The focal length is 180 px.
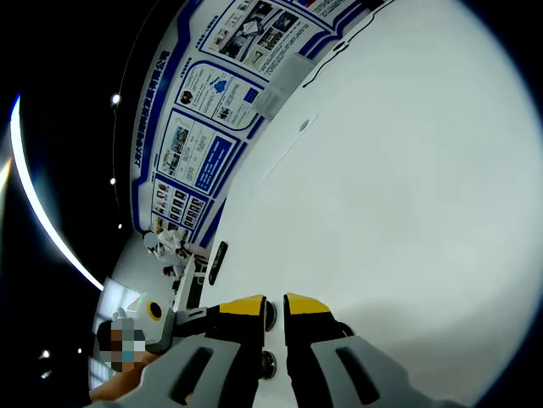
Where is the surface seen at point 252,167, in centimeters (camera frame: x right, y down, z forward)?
(-10.2, -19.3, 79.1)

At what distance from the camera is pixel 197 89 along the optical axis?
65.35 inches

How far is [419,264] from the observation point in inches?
3.59

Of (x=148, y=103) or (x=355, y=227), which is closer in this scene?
(x=355, y=227)

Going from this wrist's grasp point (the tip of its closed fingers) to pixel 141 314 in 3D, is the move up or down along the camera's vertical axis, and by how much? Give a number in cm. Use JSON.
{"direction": "down", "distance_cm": 6.5}

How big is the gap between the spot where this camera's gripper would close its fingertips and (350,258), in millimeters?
74

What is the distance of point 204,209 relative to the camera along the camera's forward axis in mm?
3147

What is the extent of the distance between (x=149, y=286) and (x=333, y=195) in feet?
15.17

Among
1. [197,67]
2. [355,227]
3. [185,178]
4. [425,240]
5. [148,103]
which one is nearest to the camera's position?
[425,240]

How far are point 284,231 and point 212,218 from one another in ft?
10.70

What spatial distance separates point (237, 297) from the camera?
13.25 inches

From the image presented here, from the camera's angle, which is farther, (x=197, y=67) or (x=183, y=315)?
(x=197, y=67)

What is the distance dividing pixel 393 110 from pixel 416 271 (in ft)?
0.62

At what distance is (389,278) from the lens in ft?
0.36

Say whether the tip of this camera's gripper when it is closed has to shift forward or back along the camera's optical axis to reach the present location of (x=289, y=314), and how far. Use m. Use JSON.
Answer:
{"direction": "back", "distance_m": 0.045}

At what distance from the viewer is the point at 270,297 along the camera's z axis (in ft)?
0.78

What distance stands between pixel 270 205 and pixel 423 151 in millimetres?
319

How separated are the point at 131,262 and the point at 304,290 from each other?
489.5 cm

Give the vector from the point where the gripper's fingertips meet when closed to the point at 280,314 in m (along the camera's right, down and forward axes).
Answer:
(0.003, 0.070, 0.075)

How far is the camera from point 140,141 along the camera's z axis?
2064 millimetres

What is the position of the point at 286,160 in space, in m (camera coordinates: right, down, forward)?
(0.028, -0.123, 0.428)

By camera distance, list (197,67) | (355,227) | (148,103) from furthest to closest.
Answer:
(148,103) > (197,67) > (355,227)

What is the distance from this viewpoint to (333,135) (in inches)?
10.82

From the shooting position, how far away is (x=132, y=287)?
2940 mm

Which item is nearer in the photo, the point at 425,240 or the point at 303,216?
the point at 425,240

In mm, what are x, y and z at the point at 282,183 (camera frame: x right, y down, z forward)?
(17, -59, 385)

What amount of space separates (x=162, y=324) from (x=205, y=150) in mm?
2513
